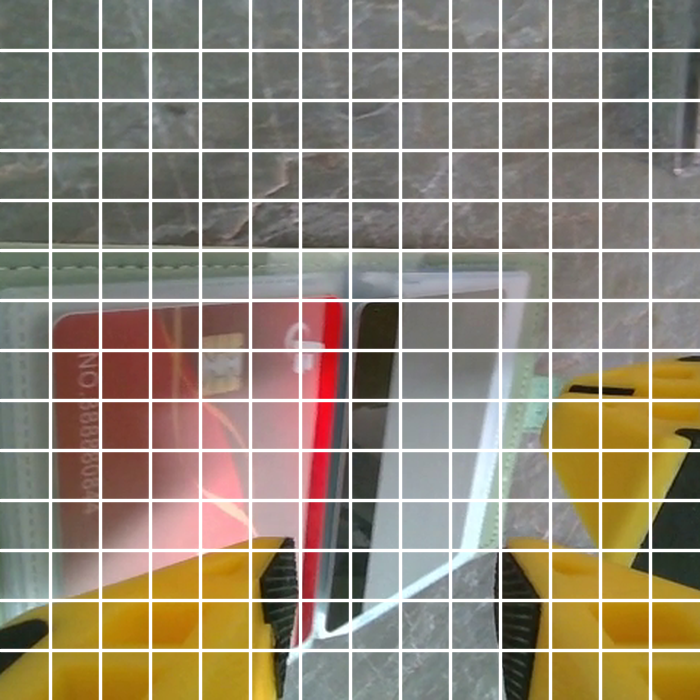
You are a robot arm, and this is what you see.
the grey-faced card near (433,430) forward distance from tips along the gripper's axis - 6 centimeters
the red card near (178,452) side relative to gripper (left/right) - left
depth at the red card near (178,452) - 10 centimeters
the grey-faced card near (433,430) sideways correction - 1 centimeter right
